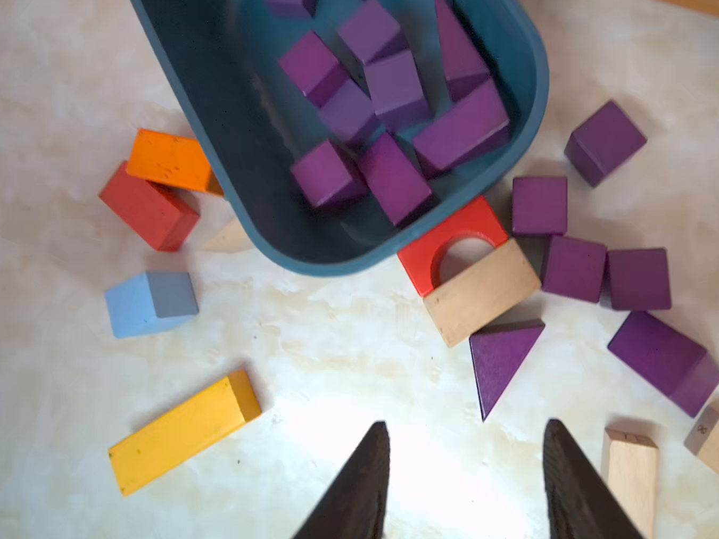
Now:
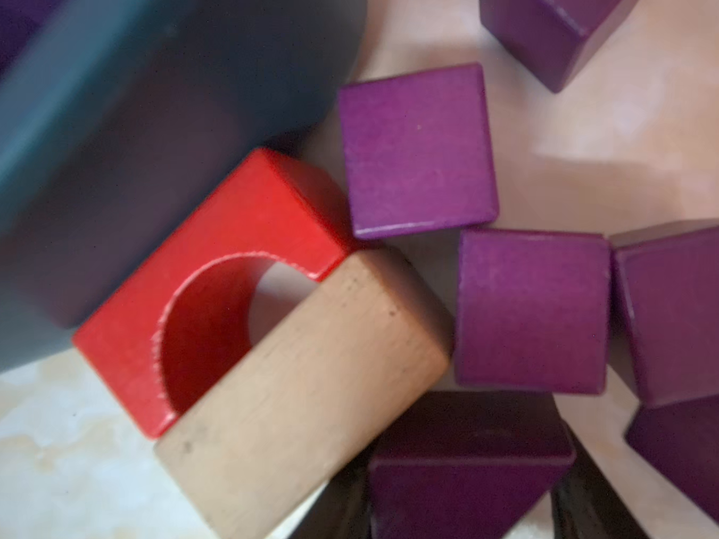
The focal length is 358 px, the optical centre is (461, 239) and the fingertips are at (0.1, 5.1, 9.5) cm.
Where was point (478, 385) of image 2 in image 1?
[550, 293]
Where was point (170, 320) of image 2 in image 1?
[436, 252]
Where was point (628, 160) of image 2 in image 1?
[621, 221]
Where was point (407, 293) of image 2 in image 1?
[529, 256]
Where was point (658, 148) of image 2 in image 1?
[636, 218]
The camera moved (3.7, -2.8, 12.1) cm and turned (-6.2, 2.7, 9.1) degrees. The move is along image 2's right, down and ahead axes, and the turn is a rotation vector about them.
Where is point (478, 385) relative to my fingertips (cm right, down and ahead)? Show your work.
Same point in image 1: (550, 293)
Lens distortion: small
With the camera's turn undone = (550, 293) rotated by (6.2, -2.7, -9.1) degrees = (536, 241)
Parallax in y = 241 - 385 = -144 px
Pixels from centre = 241 - 239 = 2 px
Depth = (focal length * move down - pixels from centre * move ahead) / parallax = (358 * (-2.8) - 2 * 12.1) / (-144) = (-1002.4 - 24.2) / (-144) = -1026.6 / (-144) = 7.1 cm
Right of the camera: about 0.3 cm
Down from the camera: about 2.7 cm
From the fingertips = (right, down, depth) - fingertips = (0.3, 2.7, 7.1) - (0.1, 5.1, 9.5) = (0.2, -2.4, -2.4) cm
Is that point where the fingertips would close? no
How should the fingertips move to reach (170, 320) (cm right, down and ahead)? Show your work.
Same point in image 1: (436, 252)
Lens distortion: small
With the camera's turn undone = (436, 252) rotated by (6.2, -2.7, -9.1) degrees = (418, 219)
Parallax in x = 418 - 170 = 248 px
Pixels from centre = 418 - 461 = -43 px
Depth = (focal length * move right - pixels from centre * move ahead) / parallax = (358 * 3.7 - (-43) * 12.1) / 248 = (1324.6 - (-520.3)) / 248 = 1844.9 / 248 = 7.4 cm
Right of the camera = (x - centre x) * depth / focal length = (170 - 461) * 7.4 / 358 = -6.0 cm
Down from the camera = (y - centre y) * depth / focal length = (320 - 239) * 7.4 / 358 = 1.7 cm
From the fingertips = (right, down, depth) - fingertips = (-6.0, 1.7, 7.4) - (0.1, 5.1, 9.5) = (-6.1, -3.4, -2.1) cm
Is that point where the fingertips would close? no
